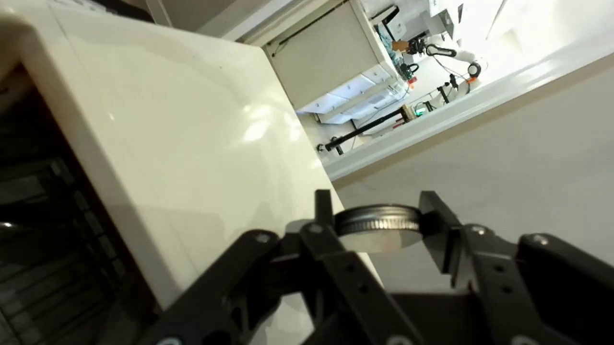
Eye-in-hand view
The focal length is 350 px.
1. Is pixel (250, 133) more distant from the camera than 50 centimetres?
No
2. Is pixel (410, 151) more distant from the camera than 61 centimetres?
Yes
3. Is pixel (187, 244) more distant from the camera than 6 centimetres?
Yes
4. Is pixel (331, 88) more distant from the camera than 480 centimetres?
No
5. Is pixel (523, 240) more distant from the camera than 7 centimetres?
Yes
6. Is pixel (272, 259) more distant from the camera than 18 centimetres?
No
